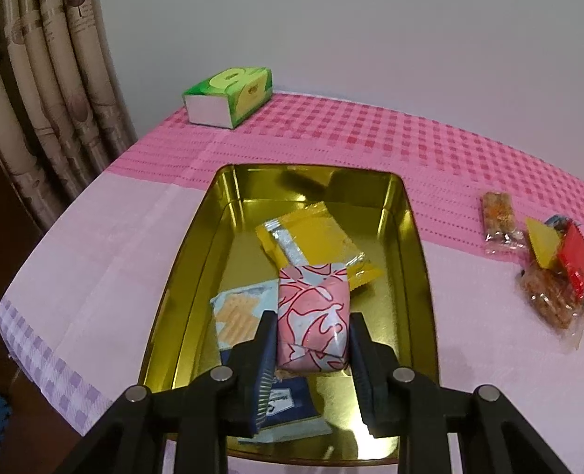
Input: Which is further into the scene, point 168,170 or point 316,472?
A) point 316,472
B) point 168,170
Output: B
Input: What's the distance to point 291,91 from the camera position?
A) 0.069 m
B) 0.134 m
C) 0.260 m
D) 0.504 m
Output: D
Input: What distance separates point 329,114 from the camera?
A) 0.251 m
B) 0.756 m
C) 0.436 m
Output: C
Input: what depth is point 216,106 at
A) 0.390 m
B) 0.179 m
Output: A
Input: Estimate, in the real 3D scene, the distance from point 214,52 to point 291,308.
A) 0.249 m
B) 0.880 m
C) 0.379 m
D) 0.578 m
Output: D
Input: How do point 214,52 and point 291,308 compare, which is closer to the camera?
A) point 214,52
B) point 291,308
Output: B
